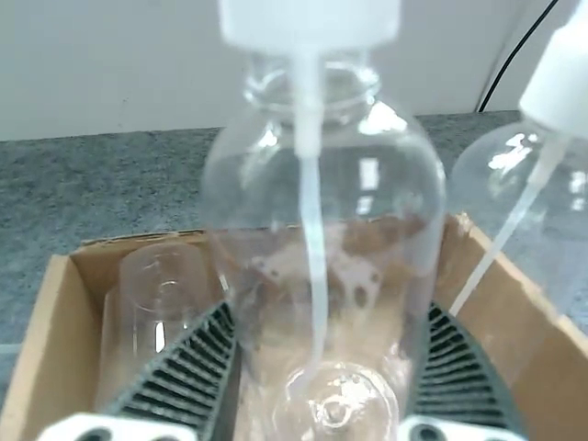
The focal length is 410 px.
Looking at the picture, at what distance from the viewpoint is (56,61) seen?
16.06 inches

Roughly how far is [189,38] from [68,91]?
14.0 centimetres

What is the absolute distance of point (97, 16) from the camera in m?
0.389

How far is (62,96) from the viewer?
432mm

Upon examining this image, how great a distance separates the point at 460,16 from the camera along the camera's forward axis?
0.425 metres

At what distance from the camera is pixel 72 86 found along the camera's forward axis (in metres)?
0.427

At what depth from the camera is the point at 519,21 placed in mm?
439

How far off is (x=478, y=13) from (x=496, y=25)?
2.7 centimetres

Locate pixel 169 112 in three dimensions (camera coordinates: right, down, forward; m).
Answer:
(-0.150, -0.120, 0.460)

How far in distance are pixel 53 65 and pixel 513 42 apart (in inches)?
18.87

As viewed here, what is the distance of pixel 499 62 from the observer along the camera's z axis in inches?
18.43

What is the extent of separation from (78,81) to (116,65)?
0.043m

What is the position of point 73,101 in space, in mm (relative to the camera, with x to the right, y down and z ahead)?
(-243, -125, 437)

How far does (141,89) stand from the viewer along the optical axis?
17.31 inches

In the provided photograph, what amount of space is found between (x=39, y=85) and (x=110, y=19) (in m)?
0.105

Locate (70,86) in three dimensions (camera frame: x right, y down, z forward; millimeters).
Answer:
(-241, -137, 426)

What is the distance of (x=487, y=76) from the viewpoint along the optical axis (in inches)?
18.75
